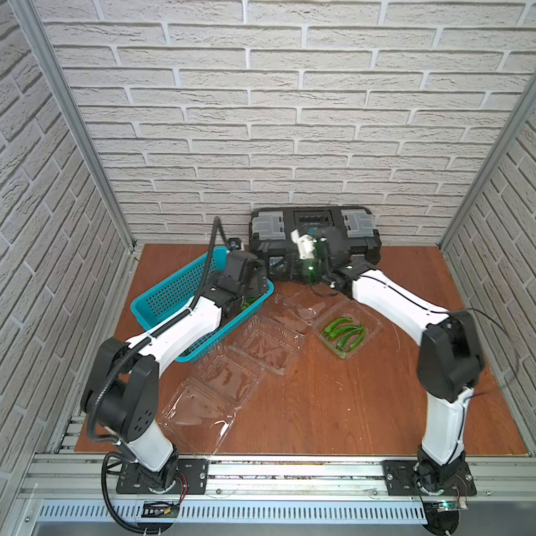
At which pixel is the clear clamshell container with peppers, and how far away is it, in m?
(208, 400), 0.834 m
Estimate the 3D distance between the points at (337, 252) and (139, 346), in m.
0.441
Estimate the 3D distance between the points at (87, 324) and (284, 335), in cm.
59.8
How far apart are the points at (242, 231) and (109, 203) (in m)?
0.458
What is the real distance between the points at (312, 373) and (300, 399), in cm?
8.2
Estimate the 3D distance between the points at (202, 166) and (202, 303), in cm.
57.7
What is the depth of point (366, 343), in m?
0.926
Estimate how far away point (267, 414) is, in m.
0.854
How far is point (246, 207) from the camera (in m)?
1.155
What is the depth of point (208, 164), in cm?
102.9
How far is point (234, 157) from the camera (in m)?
1.012
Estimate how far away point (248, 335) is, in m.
0.982
